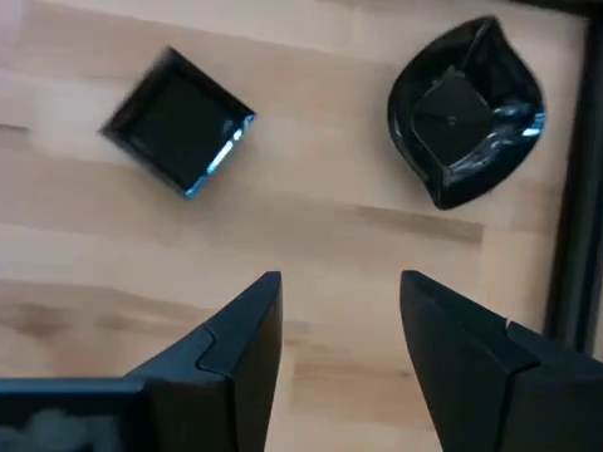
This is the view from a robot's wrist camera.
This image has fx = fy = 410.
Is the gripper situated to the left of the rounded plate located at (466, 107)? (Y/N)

Y

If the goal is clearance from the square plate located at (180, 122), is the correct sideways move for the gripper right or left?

right

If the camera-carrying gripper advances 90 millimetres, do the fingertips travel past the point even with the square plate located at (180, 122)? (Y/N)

N

